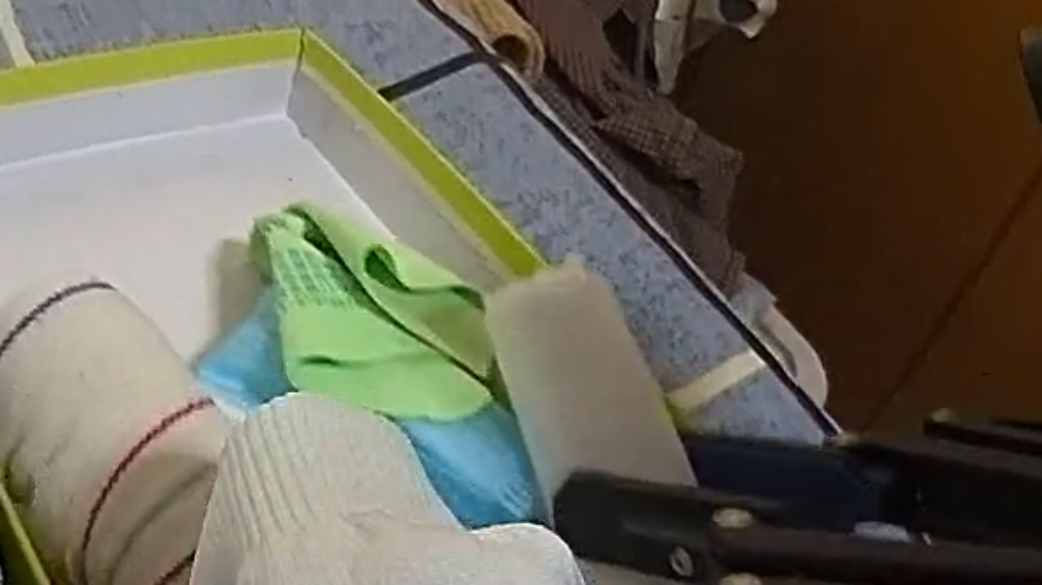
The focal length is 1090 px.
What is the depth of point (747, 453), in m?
0.227
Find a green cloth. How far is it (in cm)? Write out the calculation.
Location: (377, 320)
Edges: (273, 287), (493, 354)
Apparent span = √((493 - 273)² + (354 - 287)²) = 230 px
True span ≈ 5.5 cm
Distance from the camera = focal length × true span / apparent span = 1090 × 5.5 / 230 = 26.1 cm
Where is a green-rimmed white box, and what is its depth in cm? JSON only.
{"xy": [131, 168], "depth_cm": 32.9}
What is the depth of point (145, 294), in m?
0.296
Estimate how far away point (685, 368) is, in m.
0.319
